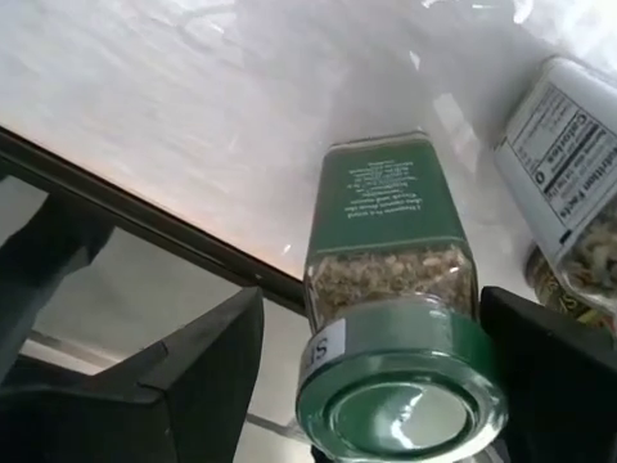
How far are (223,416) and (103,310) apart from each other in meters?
0.19

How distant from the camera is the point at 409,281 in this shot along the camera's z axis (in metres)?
0.09

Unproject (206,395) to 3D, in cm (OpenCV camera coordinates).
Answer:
(-1.7, 2.8, 7.2)

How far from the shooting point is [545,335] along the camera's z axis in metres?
0.08

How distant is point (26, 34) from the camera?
0.517 ft

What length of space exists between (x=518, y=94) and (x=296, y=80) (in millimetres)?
82

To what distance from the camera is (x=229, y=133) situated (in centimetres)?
17.1

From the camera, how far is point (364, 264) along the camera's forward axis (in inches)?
3.82

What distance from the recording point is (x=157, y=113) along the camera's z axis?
170mm

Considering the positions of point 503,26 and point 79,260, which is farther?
point 79,260

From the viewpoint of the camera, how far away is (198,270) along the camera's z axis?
0.706 ft

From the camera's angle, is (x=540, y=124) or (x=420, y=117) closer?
(x=540, y=124)

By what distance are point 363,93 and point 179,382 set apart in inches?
4.91

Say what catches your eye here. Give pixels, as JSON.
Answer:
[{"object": "green-lidded glass spice jar", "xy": [392, 309]}]

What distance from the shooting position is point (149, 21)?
0.492 ft

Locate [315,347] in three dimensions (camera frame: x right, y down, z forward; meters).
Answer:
(0.002, 0.024, 0.086)

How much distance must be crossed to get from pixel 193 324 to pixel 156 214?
5.00 inches

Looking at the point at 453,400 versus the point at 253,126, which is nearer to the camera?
the point at 453,400
